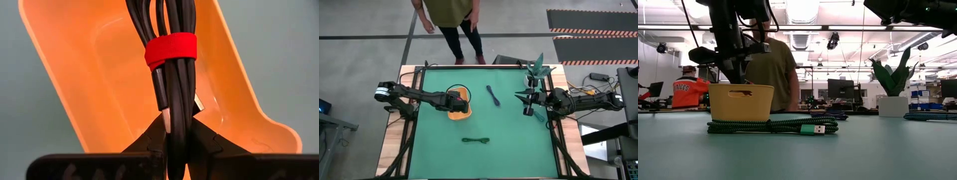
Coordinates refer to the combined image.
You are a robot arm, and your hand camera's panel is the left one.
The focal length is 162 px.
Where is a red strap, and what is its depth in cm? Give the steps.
Pixel: (170, 47)
Edges: (145, 56), (196, 43)
Span in the image = sqrt((196 - 145)^2 + (56 - 43)^2) = 53 px
Actual span ≈ 2.8 cm
Depth = focal length * actual span / span in the image = 162 * 2.8 / 53 = 8.6 cm
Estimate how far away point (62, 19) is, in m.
0.135
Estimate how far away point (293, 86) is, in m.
0.214
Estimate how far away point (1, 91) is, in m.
0.168
